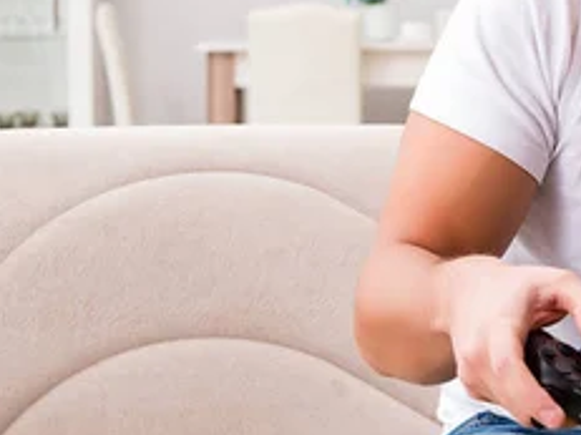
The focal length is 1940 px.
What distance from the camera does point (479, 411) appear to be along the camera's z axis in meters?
1.59

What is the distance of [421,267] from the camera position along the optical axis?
1.45 m

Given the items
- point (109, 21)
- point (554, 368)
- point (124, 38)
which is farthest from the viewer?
point (124, 38)

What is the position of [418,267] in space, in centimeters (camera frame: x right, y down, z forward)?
(10, 4, 145)

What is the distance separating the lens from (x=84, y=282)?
6.38 ft

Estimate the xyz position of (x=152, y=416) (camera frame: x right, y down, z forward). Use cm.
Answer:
(-13, 19, 193)

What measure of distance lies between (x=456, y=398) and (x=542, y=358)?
43 centimetres

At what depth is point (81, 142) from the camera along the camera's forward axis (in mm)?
1981

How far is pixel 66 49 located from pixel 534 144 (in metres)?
5.18

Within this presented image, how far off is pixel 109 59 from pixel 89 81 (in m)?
0.86

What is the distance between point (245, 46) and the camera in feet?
19.2

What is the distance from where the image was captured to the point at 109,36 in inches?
223

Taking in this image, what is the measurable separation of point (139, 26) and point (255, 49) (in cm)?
155

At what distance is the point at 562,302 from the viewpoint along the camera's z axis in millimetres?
1238

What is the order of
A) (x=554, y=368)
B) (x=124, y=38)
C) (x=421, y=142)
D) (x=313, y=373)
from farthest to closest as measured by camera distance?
1. (x=124, y=38)
2. (x=313, y=373)
3. (x=421, y=142)
4. (x=554, y=368)

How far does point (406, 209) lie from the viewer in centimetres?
151

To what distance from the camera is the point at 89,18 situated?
656cm

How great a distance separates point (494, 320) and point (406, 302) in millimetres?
203

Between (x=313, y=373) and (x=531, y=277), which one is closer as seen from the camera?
(x=531, y=277)

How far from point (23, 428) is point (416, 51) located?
367 centimetres

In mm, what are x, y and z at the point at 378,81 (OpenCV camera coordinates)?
(251, -388, 5531)

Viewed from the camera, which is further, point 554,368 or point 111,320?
point 111,320
